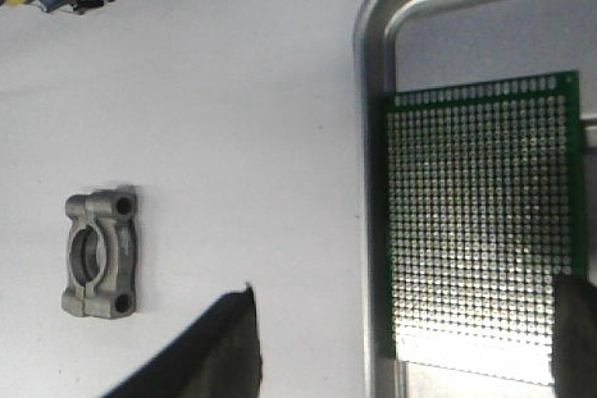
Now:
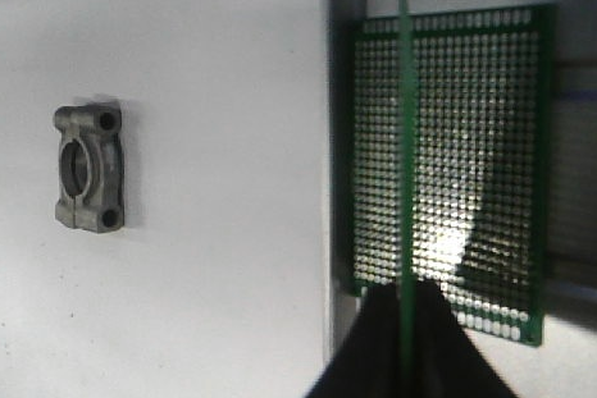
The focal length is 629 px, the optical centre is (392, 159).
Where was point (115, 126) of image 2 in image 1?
[131, 210]
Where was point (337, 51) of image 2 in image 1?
[371, 123]
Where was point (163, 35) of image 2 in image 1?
[185, 120]
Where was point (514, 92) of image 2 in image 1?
[545, 150]
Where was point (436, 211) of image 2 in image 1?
[474, 266]
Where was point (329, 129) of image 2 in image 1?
[366, 195]
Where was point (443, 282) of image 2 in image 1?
[486, 334]
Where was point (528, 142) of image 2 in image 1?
[562, 194]
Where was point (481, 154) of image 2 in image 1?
[517, 208]
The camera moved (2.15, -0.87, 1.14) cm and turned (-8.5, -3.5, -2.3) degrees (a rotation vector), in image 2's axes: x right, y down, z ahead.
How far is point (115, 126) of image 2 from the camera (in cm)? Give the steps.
Same point in image 1: (131, 210)
Lens distortion: small
Corrected for the turn = (131, 210) rotated by (8.5, 3.5, 2.3) degrees = (175, 107)
Parallax in x = 175 − 115 = 60 px
Pixels from centre = 175 − 392 = -217 px
Depth = (focal length × move right − pixels from centre × move ahead) / parallax = (629 × 2.15 − (-217) × 1.14) / 60 = (1352.35 − (-247.38)) / 60 = 1599.73 / 60 = 26.7 cm
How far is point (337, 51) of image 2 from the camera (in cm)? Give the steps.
Same point in image 1: (371, 123)
Lens distortion: small
Corrected for the turn = (371, 123) rotated by (8.5, 3.5, 2.3) degrees = (413, 28)
Parallax in x = 413 − 337 = 76 px
Pixels from centre = 413 − 392 = 21 px
Depth = (focal length × move right − pixels from centre × move ahead) / parallax = (629 × 2.15 − 21 × 1.14) / 76 = (1352.35 − 23.94) / 76 = 1328.41 / 76 = 17.5 cm
